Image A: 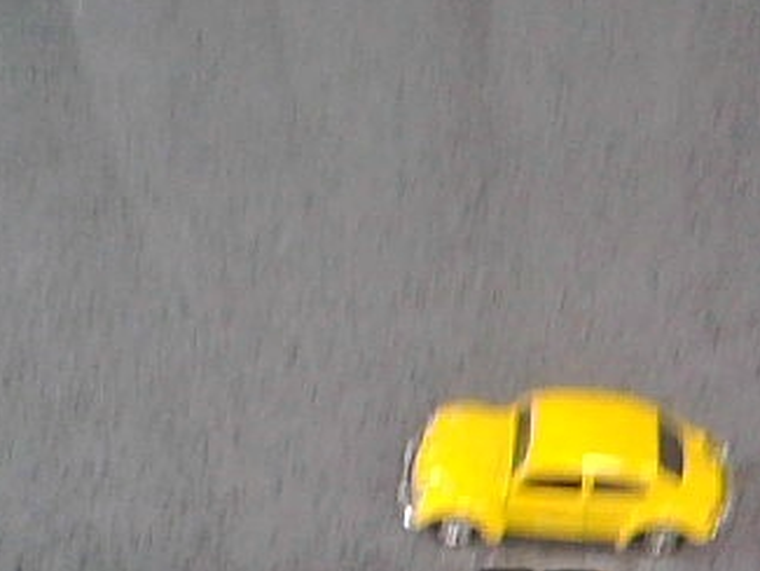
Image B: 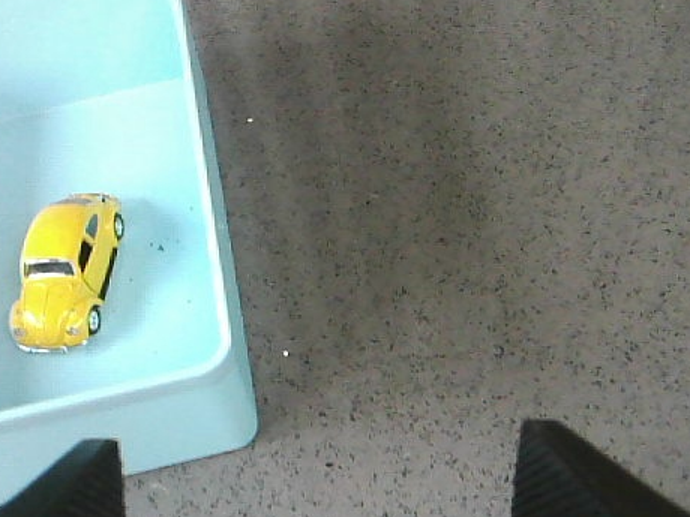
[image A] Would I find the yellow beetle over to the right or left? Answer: right
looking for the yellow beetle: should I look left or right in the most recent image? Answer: left
